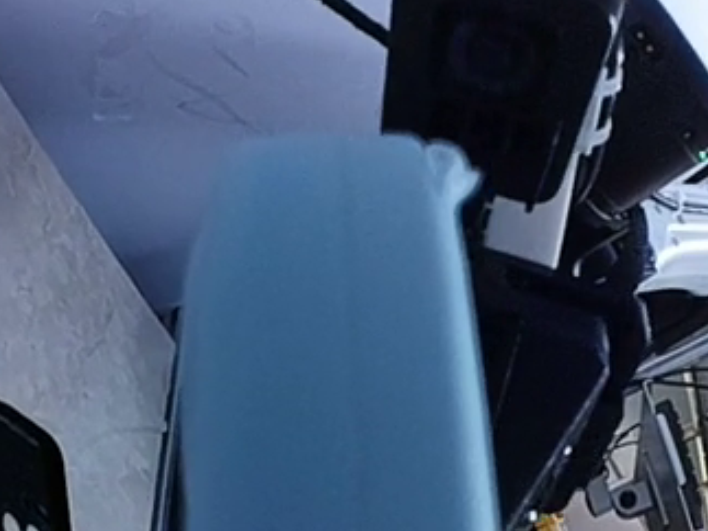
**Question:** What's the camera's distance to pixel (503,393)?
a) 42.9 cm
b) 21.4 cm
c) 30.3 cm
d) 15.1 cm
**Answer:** d)

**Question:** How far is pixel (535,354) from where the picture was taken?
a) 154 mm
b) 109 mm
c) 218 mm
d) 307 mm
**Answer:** a)

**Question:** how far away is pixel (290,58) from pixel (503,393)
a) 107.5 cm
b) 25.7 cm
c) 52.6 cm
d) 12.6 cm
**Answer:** c)

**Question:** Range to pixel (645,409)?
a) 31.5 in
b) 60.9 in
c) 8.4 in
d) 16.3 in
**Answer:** a)

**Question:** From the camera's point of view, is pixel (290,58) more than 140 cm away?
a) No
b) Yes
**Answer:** a)

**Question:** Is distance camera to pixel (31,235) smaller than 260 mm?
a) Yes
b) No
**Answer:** b)

